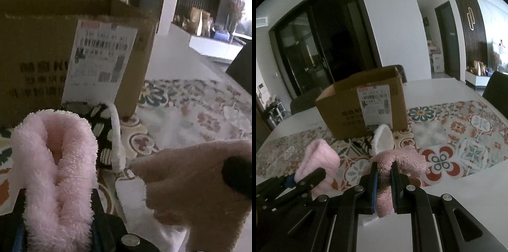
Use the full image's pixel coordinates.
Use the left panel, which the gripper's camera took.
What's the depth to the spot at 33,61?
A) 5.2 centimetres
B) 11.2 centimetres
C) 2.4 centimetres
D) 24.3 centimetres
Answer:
D) 24.3 centimetres
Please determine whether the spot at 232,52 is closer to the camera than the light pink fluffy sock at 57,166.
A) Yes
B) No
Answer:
B) No
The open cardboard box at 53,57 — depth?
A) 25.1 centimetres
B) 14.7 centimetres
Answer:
A) 25.1 centimetres
